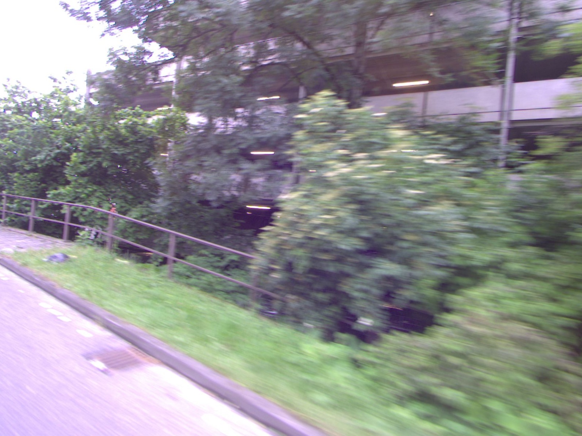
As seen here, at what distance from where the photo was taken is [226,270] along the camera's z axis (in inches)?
398

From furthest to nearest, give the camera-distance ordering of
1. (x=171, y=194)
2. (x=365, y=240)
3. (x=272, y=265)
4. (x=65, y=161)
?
(x=65, y=161)
(x=171, y=194)
(x=272, y=265)
(x=365, y=240)

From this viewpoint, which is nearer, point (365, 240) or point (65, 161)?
point (365, 240)

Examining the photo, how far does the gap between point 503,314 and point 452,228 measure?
1.03 m

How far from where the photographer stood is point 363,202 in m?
5.15

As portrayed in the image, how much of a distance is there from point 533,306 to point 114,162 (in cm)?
1217

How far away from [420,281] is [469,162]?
3357 millimetres

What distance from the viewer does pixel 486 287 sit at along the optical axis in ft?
13.7

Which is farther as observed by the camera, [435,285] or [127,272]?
[127,272]

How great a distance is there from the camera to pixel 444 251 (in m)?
4.72

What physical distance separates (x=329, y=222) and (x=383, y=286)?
47.6 inches

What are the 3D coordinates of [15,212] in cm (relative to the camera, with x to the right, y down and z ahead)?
(-909, -16, 1197)

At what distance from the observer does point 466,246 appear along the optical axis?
4.53 metres

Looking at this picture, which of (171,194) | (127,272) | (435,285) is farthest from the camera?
(171,194)

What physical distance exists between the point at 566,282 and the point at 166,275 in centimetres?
660

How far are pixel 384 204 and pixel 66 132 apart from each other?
11.3 meters

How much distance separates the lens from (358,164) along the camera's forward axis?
5814mm

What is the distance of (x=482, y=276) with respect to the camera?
172 inches

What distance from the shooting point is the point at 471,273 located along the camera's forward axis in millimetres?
4543

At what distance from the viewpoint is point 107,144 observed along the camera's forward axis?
36.8 ft

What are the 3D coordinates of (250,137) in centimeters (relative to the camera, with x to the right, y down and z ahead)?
(-92, -177, 822)

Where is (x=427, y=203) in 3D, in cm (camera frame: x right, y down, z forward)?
(201, -21, 525)

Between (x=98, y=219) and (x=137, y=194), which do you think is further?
(x=137, y=194)
